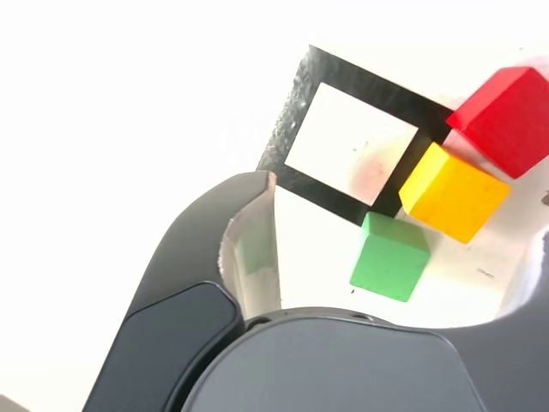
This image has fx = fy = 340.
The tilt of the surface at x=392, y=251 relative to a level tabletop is 7°.
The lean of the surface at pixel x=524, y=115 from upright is 90°.
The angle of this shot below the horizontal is 65°.
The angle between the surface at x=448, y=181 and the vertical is 88°.
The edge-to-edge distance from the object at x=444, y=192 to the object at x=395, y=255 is 1.4 centimetres.
